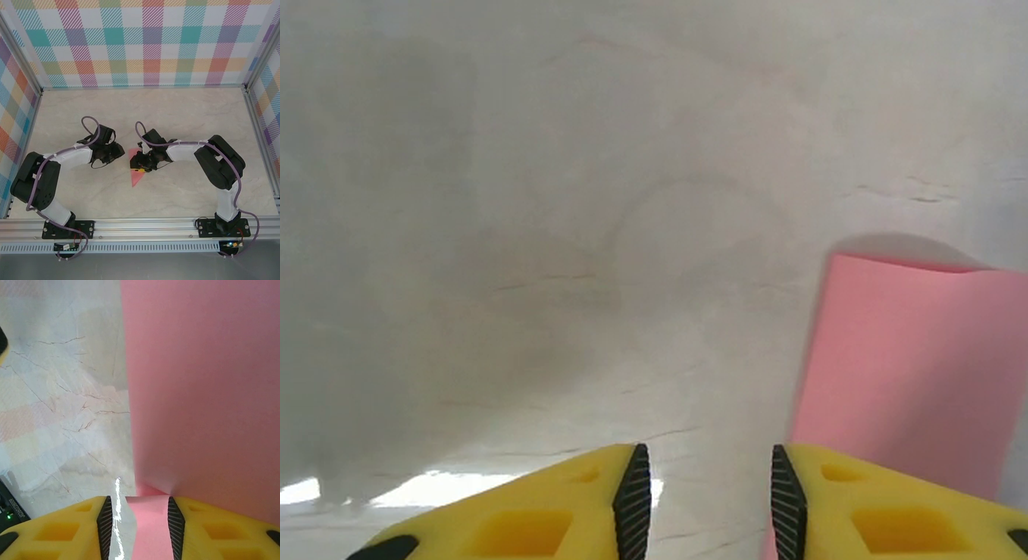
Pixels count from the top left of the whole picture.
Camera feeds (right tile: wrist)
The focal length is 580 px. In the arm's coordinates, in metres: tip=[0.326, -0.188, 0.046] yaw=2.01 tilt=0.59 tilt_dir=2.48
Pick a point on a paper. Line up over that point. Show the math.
Paper: at (919, 370)
Where the gripper would land: (637, 406)
Error right in the picture ≈ 0.083 m
Error up in the picture ≈ -0.010 m, after correcting for the viewing angle (in raw pixels, the point is above the landing spot)
Picture right, in the arm's axes = (cos(yaw), sin(yaw)) = (cos(2.01), sin(2.01)) = (-0.425, 0.905)
Picture up, in the arm's axes = (-sin(yaw), cos(yaw)) = (-0.905, -0.425)
Move = error right * picture right + error up * picture up = 0.083 * (-0.425, 0.905) + (-0.010) * (-0.905, -0.425) = (-0.026, 0.079) m
New position = tip + move = (0.326, -0.188) + (-0.026, 0.079) = (0.300, -0.109) m
Distance to move = sqrt((-0.026)^2 + 0.079^2) = 0.083 m
Already lined up (within 0.02 m)? 0.083 >= 0.02, so no
